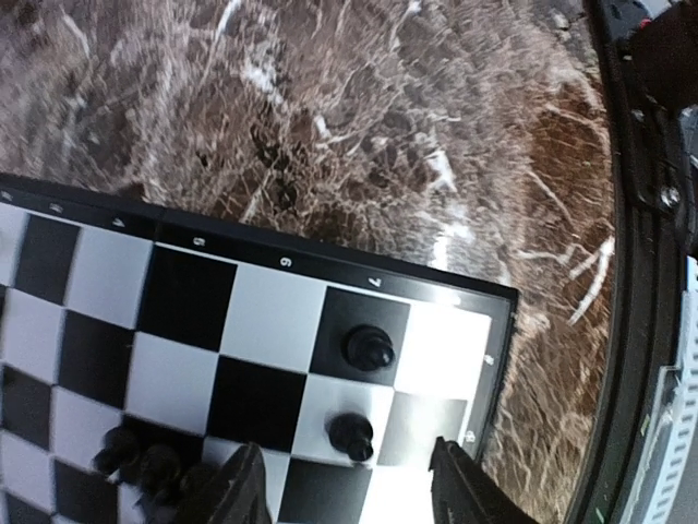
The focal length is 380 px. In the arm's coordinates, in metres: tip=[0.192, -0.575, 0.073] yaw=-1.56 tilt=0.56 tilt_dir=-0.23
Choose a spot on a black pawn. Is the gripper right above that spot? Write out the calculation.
Black pawn: pixel (350, 430)
Where the gripper would land: (334, 428)
Error right in the image ≈ 0.006 m
Error up in the image ≈ -0.001 m
Image right, in the arm's axes = (cos(yaw), sin(yaw)) = (cos(-1.56), sin(-1.56)) = (0.011, -1.000)
Image up, in the arm's axes = (-sin(yaw), cos(yaw)) = (1.000, 0.011)
Move = error right * image right + error up * image up = 0.006 * (0.011, -1.000) + (-0.001) * (1.000, 0.011) = (-0.001, -0.006) m
Target = tip + move = (0.192, -0.575) + (-0.001, -0.006) = (0.191, -0.581) m
Length of the move = sqrt((-0.001)^2 + (-0.006)^2) = 0.006 m
Lined up (within 0.02 m)? 0.006 < 0.02, so yes
